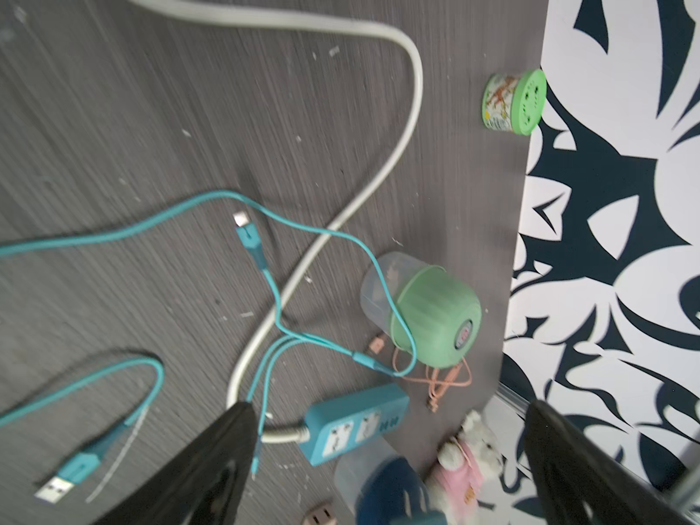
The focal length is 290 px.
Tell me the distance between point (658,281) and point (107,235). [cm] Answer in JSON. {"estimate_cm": 70.6}
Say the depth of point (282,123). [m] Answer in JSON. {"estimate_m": 0.213}
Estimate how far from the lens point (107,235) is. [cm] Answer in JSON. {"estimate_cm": 17.5}
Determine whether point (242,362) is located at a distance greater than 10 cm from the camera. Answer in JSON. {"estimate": true}
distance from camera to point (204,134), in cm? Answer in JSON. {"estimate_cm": 18.9}
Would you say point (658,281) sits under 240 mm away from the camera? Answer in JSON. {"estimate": false}
